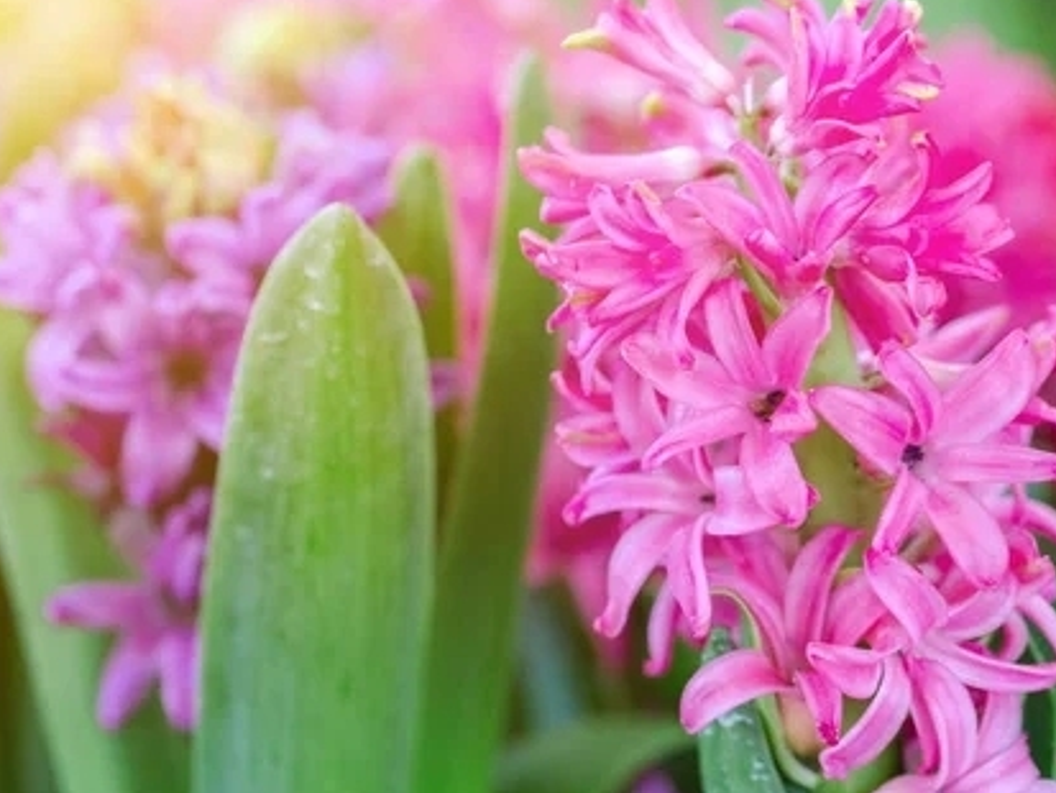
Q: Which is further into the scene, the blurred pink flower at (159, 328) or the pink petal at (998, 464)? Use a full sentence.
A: For the blurred pink flower at (159, 328) versus the pink petal at (998, 464), the deeper object is the blurred pink flower.
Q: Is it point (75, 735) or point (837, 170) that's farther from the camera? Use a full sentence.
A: Of point (75, 735) and point (837, 170), the one farther from the camera is point (75, 735).
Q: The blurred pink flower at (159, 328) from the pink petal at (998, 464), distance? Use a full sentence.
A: The segment joining the blurred pink flower at (159, 328) and the pink petal at (998, 464) has a length of 5.4 inches.
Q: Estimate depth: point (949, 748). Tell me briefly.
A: The range from the camera to point (949, 748) is 11.7 inches.
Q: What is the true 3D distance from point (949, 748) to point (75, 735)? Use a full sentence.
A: The segment joining point (949, 748) and point (75, 735) has a length of 6.4 inches.
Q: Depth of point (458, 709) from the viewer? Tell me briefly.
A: Point (458, 709) is at a depth of 15.6 inches.
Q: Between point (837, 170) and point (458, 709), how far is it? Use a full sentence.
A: The vector from point (458, 709) to point (837, 170) has a length of 5.5 inches.
